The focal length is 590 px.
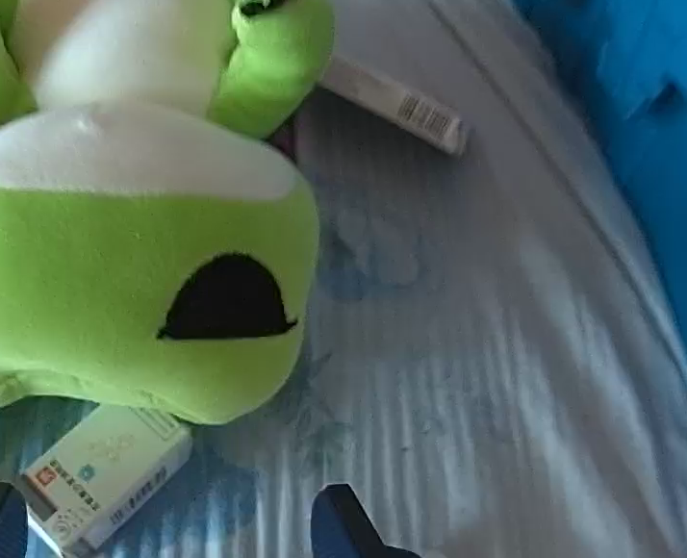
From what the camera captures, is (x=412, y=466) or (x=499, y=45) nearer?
(x=412, y=466)

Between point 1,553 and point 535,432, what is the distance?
0.214 m

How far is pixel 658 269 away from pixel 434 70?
19.0cm

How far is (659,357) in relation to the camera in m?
0.277

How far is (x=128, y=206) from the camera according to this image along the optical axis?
144mm

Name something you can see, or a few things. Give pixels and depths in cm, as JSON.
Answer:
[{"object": "lime green frog plush", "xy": [114, 261], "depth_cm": 14.3}, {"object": "small white box", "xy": [105, 482], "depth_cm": 17.2}]

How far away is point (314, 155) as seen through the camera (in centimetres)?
31.4

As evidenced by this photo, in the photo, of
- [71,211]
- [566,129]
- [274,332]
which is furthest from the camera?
[566,129]

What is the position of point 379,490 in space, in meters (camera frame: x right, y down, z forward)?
(0.016, 0.078, 0.216)

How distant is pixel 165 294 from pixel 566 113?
0.332 m

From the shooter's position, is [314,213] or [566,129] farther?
[566,129]

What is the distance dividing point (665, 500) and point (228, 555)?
198 mm

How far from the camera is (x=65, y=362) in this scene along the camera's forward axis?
14.8 cm

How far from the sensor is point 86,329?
0.144 m

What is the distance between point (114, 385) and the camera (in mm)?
158

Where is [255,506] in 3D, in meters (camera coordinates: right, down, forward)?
(-0.030, 0.082, 0.204)

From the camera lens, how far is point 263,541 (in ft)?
0.645

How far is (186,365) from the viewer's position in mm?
157
